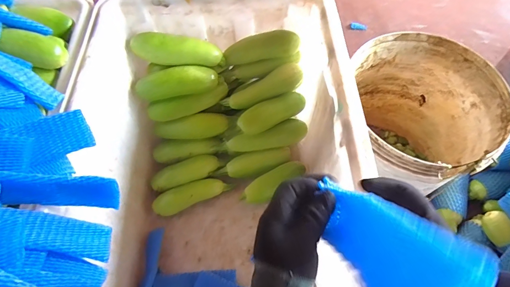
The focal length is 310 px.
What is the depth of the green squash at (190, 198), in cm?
77.6
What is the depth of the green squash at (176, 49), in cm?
70.0
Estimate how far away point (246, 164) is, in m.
0.797
